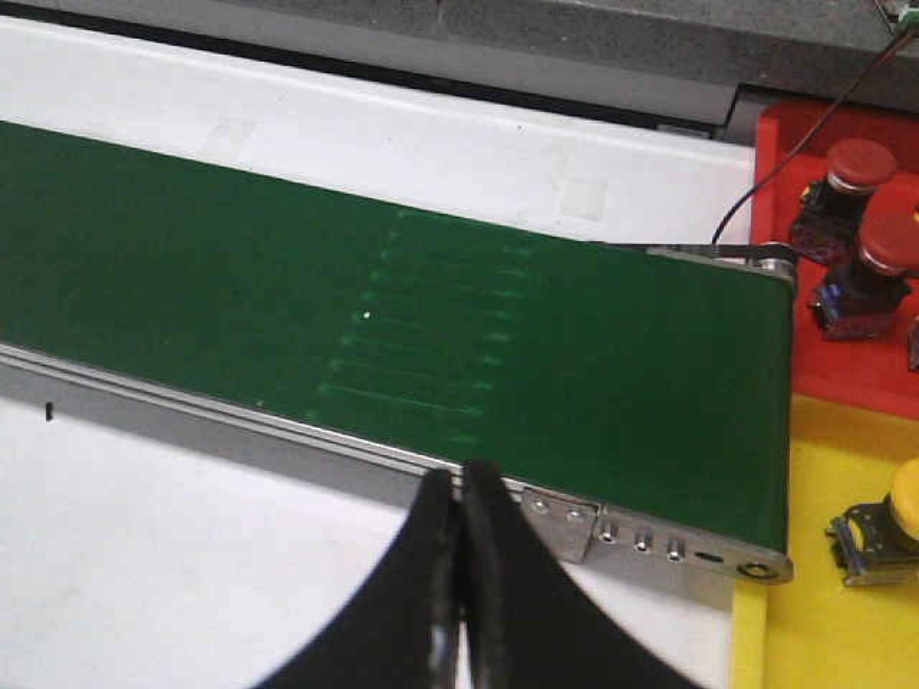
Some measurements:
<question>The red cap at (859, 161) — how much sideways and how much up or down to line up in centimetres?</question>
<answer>Adjust 22.8 centimeters to the right and 1.6 centimeters up.</answer>
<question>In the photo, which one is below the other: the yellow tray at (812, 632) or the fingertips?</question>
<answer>In the photo, the yellow tray at (812, 632) is below the fingertips.</answer>
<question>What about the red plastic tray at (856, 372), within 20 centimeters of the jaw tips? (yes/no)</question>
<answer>no</answer>
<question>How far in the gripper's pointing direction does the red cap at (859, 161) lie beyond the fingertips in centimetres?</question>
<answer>Looks like 32.3 centimeters.</answer>
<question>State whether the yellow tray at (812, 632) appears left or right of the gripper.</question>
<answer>From what I can see, right.</answer>
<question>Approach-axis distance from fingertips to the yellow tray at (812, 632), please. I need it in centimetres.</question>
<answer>16.7 centimeters in the pointing direction.</answer>
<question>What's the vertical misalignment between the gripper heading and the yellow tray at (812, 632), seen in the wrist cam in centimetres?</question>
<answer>Around 18.0 centimeters down, I think.</answer>
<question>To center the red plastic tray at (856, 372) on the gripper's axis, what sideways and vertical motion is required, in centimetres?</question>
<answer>In the gripper's frame, pointing the fingers straight at the red plastic tray at (856, 372) calls for a shift of 22.9 centimeters to the right and 10.0 centimeters down.</answer>
